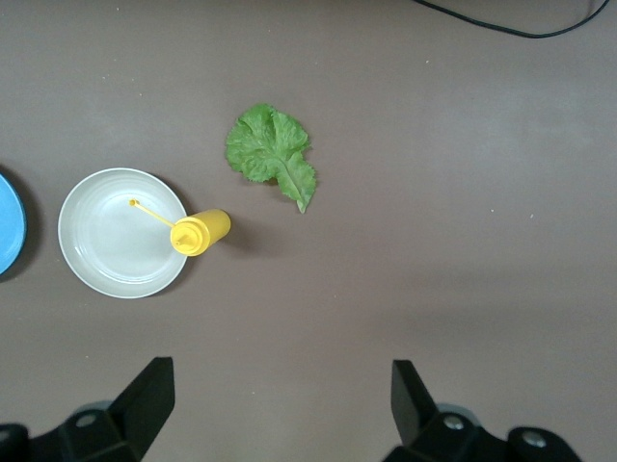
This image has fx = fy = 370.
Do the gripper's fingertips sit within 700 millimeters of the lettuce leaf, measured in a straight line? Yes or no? Yes.
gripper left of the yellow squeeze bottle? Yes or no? No.
